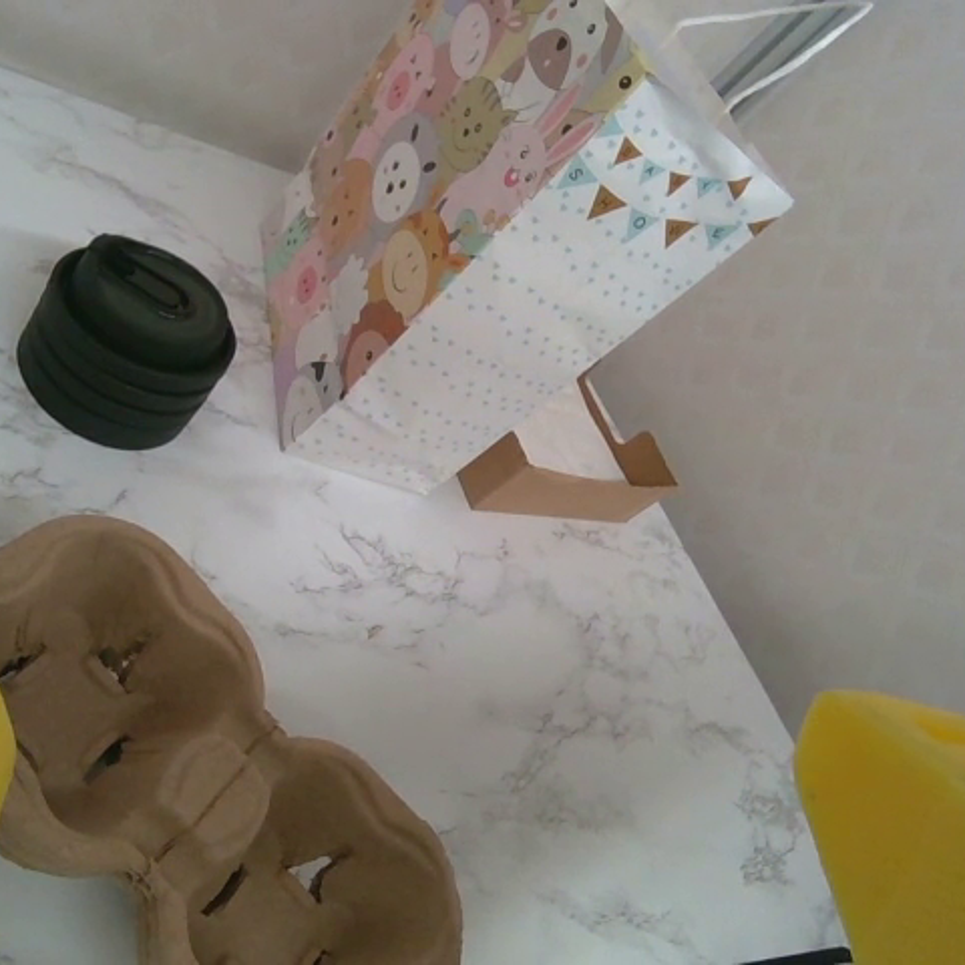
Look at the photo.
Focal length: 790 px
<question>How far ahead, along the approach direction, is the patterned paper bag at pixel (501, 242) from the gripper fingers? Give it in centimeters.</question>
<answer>29.2</answer>
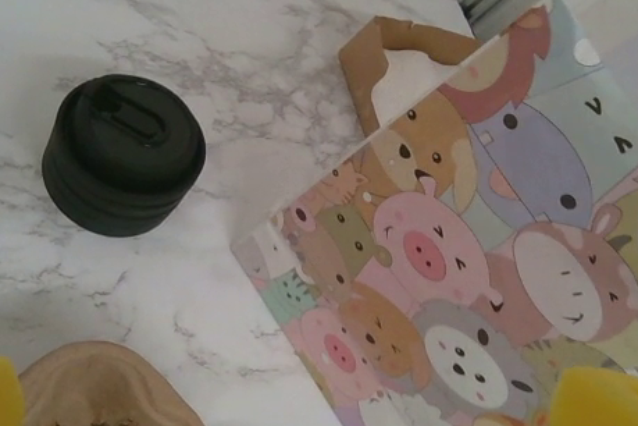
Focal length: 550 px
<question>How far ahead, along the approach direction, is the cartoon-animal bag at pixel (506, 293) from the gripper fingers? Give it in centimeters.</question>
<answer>12.8</answer>
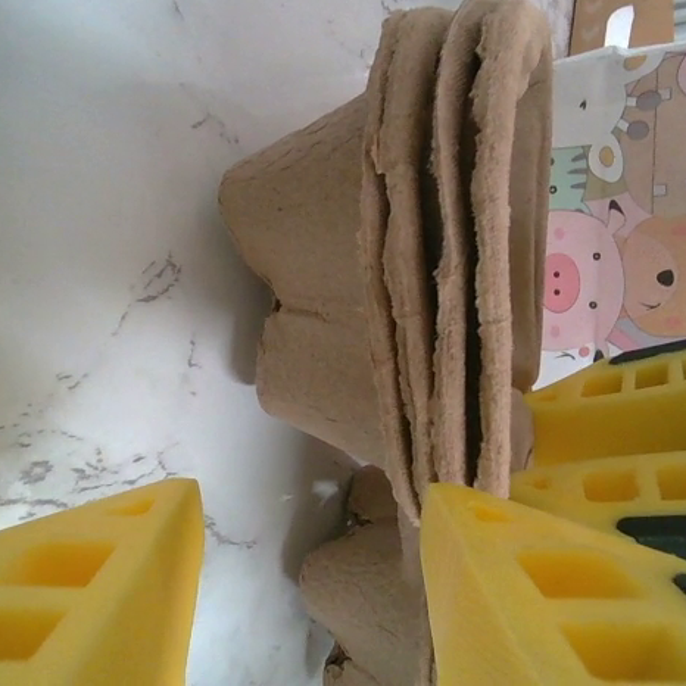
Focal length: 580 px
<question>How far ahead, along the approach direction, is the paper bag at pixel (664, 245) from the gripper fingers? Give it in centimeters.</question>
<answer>16.6</answer>
